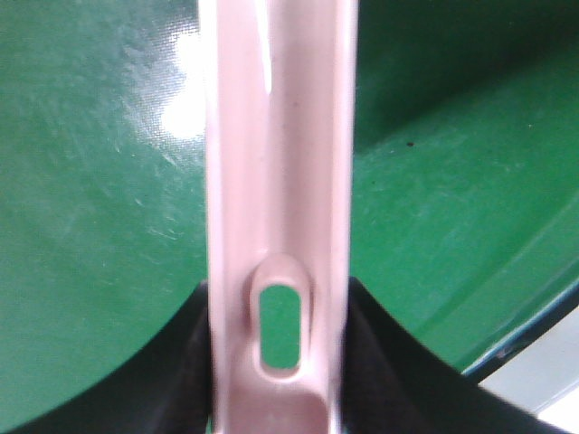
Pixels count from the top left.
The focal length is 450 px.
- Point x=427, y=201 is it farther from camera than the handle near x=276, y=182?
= Yes.
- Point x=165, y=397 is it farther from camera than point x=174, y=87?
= No.
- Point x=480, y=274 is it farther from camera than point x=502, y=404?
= Yes.
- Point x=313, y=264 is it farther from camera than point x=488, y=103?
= No.
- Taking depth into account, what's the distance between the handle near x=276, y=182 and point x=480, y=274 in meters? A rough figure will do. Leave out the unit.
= 0.14
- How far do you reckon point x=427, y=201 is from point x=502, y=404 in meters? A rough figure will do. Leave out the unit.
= 0.13
